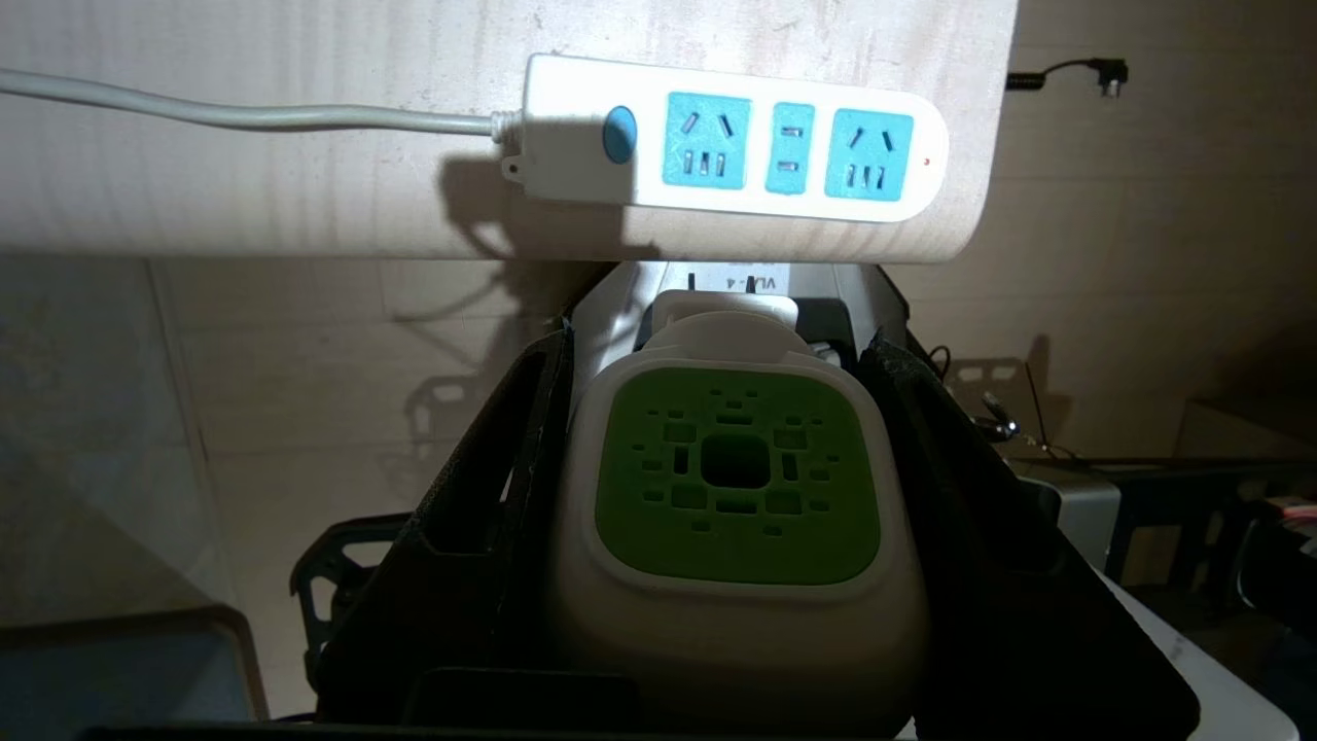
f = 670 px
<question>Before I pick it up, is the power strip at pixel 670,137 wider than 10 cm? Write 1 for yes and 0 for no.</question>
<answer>0</answer>
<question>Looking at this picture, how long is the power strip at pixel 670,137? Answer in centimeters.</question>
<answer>17.0 cm</answer>
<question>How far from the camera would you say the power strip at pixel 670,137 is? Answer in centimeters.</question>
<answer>25.7 cm</answer>
